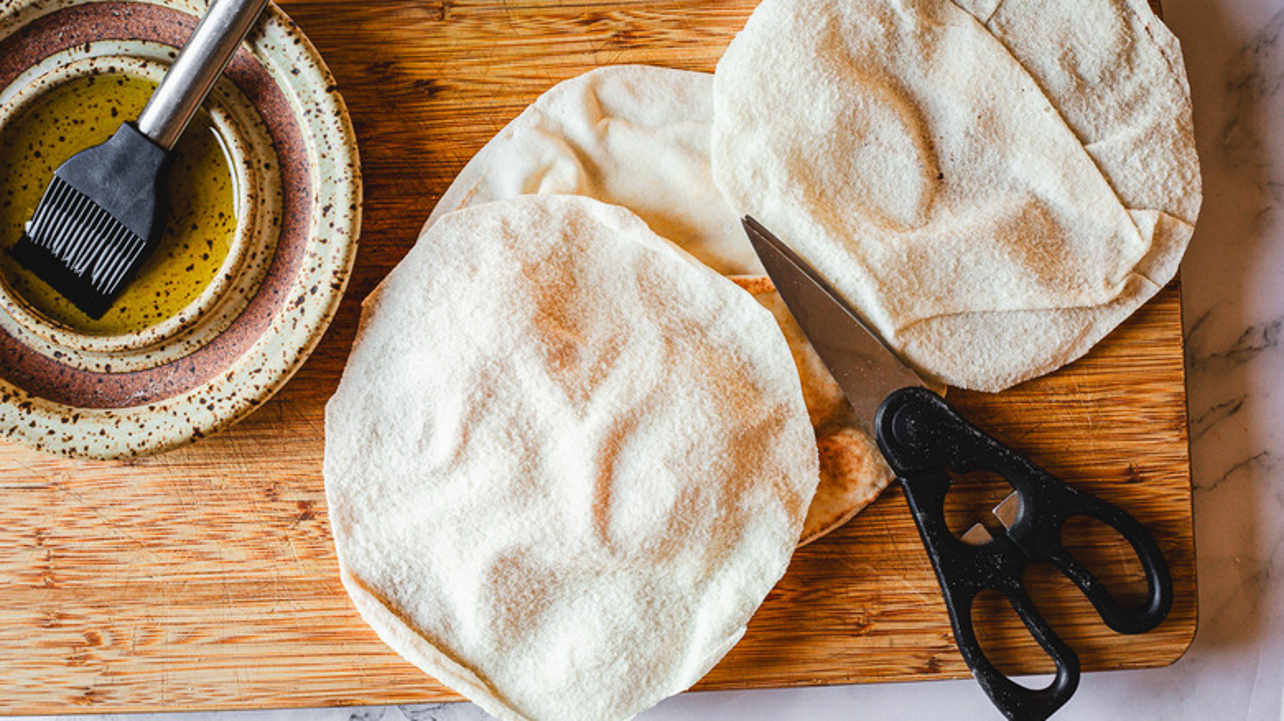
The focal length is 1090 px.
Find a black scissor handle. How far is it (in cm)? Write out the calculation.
Position in the image: (1085, 580)
Opposite edges: (1044, 493), (1163, 621)
Size in the image = sqrt((1163 - 1044)^2 + (621 - 493)^2) = 175 px
Physical size: about 6.2 cm
Depth = focal length * physical size / size in the image = 1090 * 6.2 / 175 = 38.6 cm
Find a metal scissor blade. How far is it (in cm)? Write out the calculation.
Position in the image: (833, 328)
Opposite edges: (744, 218), (886, 397)
Size in the image = sqrt((886 - 744)^2 + (397 - 218)^2) = 228 px
Physical size: about 8.1 cm
Depth = focal length * physical size / size in the image = 1090 * 8.1 / 228 = 38.7 cm
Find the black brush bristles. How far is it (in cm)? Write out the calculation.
Position in the image: (97, 221)
Opposite edges: (58, 292), (144, 135)
Size in the image = sqrt((144 - 58)^2 + (292 - 135)^2) = 179 px
Physical size: about 6.1 cm
Depth = focal length * physical size / size in the image = 1090 * 6.1 / 179 = 37.1 cm
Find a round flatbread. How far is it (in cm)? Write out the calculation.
Position in the image: (682, 208)
Opposite edges: (553, 86), (886, 484)
Size in the image = sqrt((886 - 553)^2 + (484 - 86)^2) = 519 px
Physical size: about 19.1 cm
Depth = focal length * physical size / size in the image = 1090 * 19.1 / 519 = 40.1 cm
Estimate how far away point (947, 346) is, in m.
0.392
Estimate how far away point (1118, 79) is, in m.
0.400
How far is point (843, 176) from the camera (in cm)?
39.4
